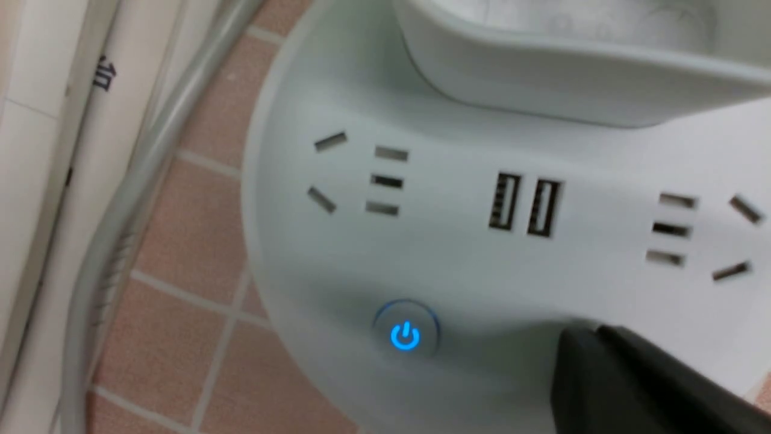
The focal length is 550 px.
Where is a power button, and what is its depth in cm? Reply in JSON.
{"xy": [405, 330], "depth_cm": 12.6}
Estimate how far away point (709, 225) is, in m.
0.118
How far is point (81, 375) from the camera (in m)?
0.166
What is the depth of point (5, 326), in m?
0.149
